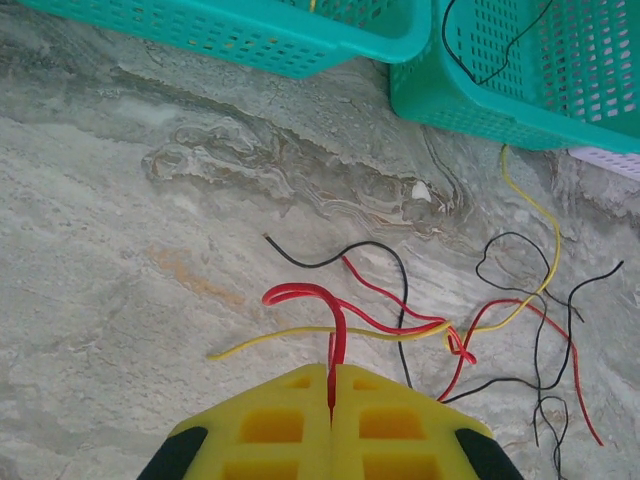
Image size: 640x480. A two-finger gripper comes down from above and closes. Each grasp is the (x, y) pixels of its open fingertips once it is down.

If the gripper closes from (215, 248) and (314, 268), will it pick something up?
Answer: No

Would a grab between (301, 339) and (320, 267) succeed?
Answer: Yes

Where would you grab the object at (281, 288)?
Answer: [[276, 272], [360, 316]]

